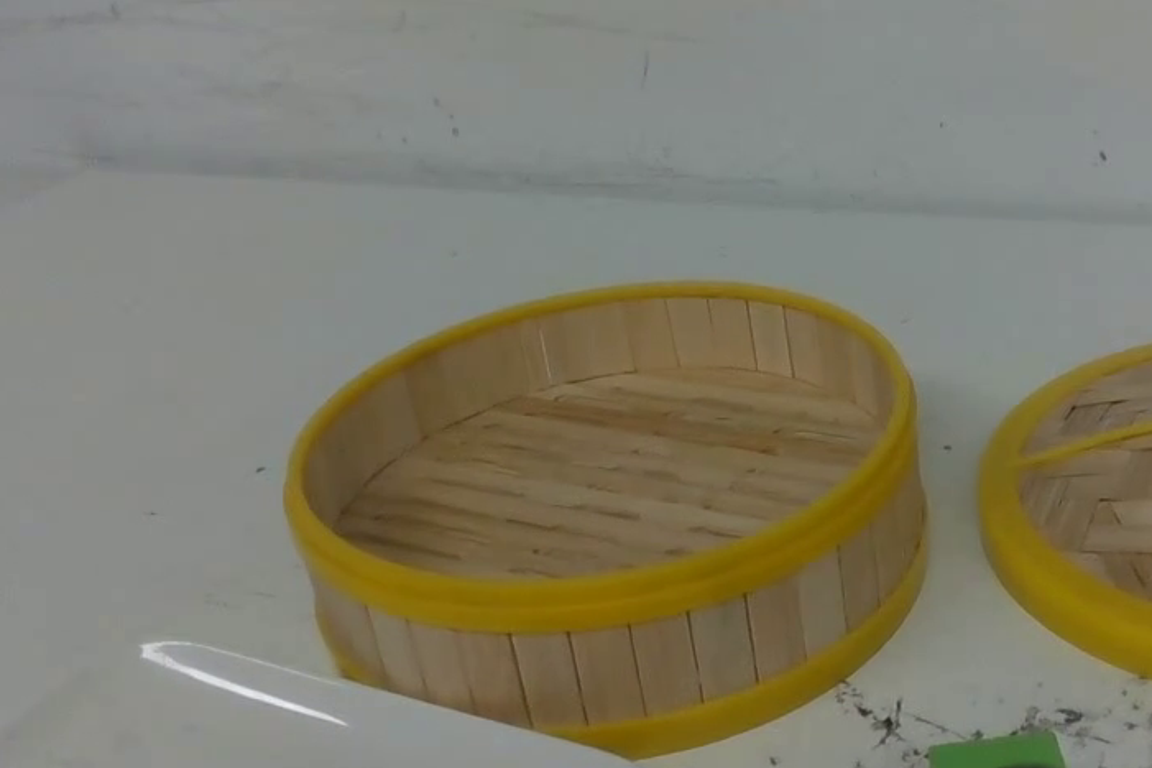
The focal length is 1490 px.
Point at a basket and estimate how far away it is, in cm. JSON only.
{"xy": [605, 497], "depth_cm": 55.0}
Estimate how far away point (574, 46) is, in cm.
87.0
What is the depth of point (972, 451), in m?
0.603
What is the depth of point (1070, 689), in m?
0.470
